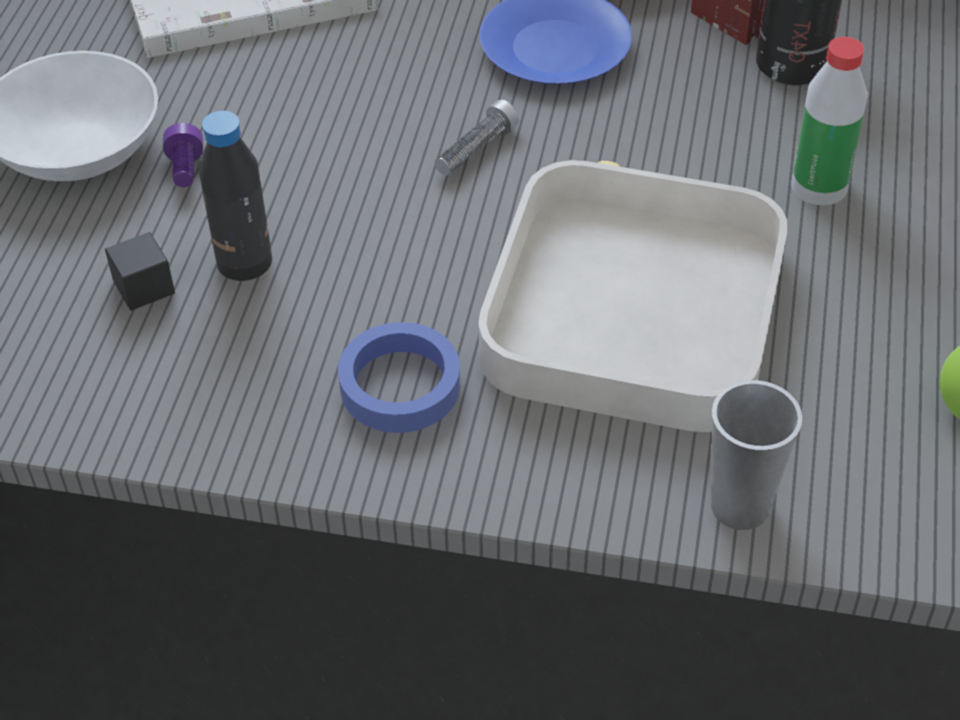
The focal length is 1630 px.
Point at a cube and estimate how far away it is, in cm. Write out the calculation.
Position in the image: (140, 271)
Opposite edges: (128, 240), (152, 301)
Span in pixels = sqrt((152 - 128)^2 + (301 - 240)^2) = 66 px
True span ≈ 5.7 cm
Distance from the camera = focal length * true span / span in pixels = 1630 * 5.7 / 66 = 140.8 cm
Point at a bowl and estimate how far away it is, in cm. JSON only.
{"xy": [74, 114], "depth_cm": 159.1}
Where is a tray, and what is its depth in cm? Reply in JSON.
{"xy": [632, 293], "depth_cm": 142.7}
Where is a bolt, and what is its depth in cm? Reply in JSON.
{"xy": [183, 151], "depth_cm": 152.0}
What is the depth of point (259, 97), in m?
1.613
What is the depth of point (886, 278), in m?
1.439
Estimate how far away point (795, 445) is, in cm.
131.7
